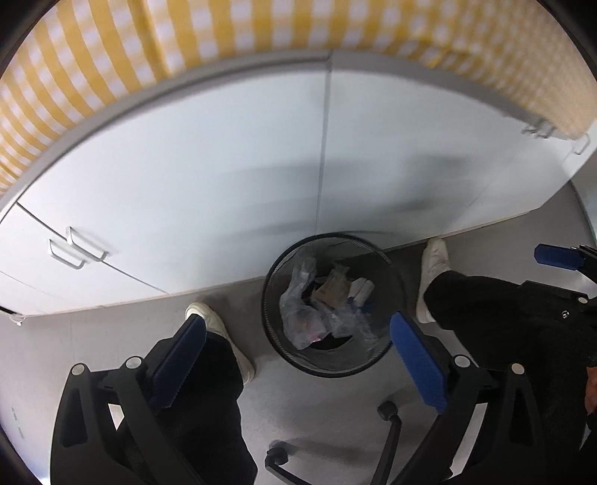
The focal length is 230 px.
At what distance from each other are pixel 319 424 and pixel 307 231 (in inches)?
20.11

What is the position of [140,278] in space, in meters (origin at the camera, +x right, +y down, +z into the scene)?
(-0.339, 0.066, 0.411)

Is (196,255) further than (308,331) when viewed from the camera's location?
No

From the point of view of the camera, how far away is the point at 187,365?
8.3 centimetres

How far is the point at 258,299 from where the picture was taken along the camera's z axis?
621 millimetres

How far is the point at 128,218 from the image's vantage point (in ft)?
0.756

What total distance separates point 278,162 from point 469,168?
0.309m

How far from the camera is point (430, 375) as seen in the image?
0.064 meters

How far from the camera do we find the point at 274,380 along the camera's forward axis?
1.751ft

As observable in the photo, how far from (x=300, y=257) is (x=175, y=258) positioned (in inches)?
8.95

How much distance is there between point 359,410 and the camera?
490mm

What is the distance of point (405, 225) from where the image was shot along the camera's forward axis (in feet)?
1.510

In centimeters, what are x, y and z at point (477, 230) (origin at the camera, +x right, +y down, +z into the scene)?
(69.0, -6.5, 68.5)

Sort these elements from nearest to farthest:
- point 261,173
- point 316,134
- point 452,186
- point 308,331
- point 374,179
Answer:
point 316,134 < point 261,173 < point 374,179 < point 452,186 < point 308,331

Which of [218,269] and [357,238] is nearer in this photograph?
[357,238]

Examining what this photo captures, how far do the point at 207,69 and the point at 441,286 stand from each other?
601 mm

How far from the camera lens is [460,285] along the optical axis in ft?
1.405

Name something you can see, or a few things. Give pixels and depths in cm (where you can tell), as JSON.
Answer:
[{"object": "brown paper scrap", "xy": [332, 293], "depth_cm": 49.0}, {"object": "round black wire-mesh bin", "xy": [274, 336]}]
